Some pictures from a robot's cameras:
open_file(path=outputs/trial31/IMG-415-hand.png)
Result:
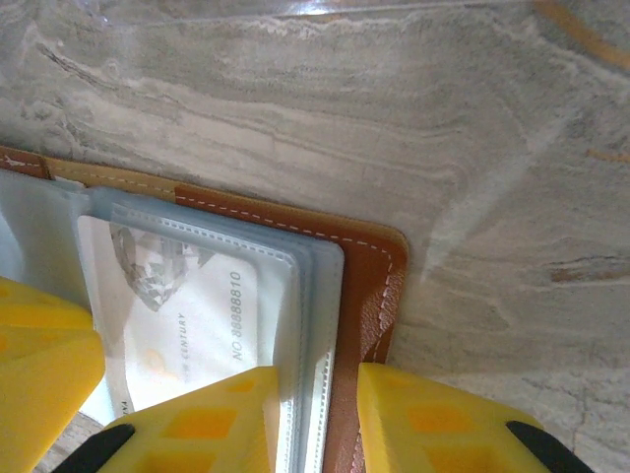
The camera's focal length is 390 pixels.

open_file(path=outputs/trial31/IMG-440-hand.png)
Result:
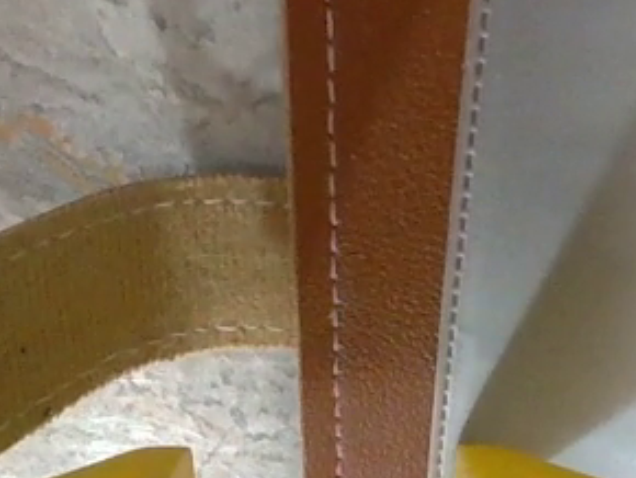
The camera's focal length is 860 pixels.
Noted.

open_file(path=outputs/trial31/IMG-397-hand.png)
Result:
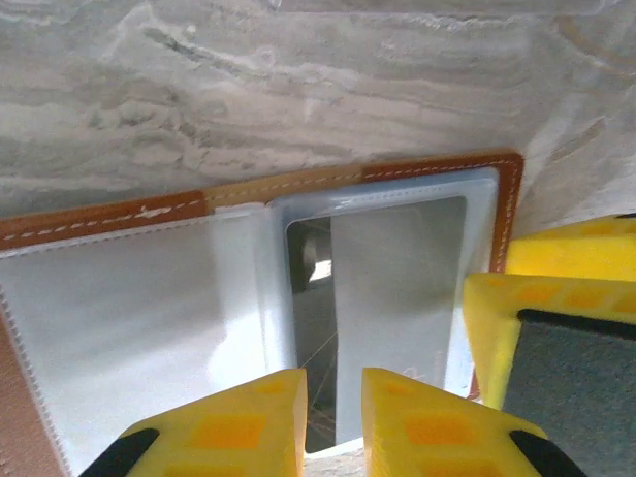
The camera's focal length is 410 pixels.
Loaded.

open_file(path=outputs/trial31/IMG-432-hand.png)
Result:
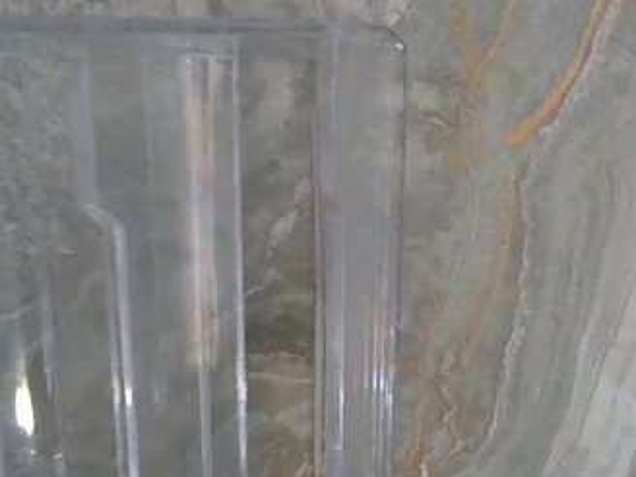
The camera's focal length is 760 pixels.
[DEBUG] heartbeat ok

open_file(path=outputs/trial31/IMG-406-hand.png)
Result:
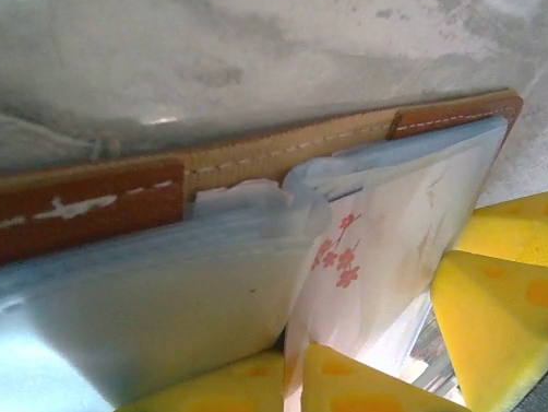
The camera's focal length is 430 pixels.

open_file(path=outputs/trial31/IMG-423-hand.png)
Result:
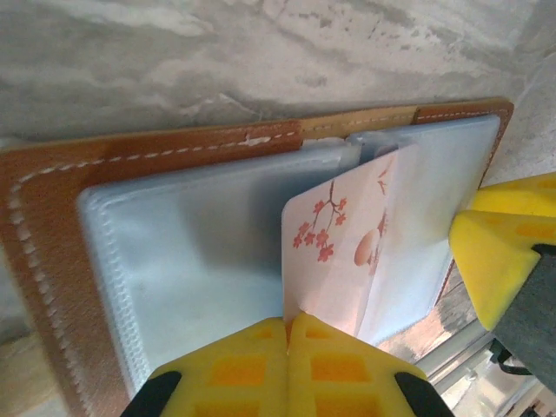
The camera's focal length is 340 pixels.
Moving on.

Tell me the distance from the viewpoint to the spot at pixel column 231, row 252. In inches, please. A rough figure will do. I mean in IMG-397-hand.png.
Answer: about 4 in
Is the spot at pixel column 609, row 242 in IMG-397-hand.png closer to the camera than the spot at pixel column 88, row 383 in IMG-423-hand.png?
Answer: no
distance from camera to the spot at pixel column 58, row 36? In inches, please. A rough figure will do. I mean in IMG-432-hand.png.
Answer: about 6 in
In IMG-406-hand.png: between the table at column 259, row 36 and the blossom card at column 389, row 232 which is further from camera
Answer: the blossom card
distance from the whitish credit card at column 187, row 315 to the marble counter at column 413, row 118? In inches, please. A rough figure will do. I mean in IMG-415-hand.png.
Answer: about 3 in
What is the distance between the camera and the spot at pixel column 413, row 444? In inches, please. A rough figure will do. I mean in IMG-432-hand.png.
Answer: about 7 in
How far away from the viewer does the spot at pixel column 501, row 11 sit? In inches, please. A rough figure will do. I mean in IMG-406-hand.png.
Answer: about 3 in
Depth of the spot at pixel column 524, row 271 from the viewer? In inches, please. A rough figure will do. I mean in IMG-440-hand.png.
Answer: about 3 in
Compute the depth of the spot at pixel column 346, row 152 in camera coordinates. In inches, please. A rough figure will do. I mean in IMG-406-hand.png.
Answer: about 3 in
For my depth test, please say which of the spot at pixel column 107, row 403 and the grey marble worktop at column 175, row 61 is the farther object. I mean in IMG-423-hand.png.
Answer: the spot at pixel column 107, row 403
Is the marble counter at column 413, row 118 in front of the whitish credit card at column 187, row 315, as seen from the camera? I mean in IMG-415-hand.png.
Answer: yes
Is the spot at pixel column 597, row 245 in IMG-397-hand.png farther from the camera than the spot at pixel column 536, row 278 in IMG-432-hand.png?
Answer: no
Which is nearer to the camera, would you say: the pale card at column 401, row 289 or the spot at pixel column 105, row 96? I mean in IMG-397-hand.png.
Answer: the spot at pixel column 105, row 96
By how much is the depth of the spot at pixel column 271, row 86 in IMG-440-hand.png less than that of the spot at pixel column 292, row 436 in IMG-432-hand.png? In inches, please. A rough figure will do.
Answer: 3 in
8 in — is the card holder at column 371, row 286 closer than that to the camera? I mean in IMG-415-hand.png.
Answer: yes
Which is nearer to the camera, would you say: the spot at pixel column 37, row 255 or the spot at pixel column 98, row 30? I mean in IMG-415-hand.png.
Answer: the spot at pixel column 98, row 30
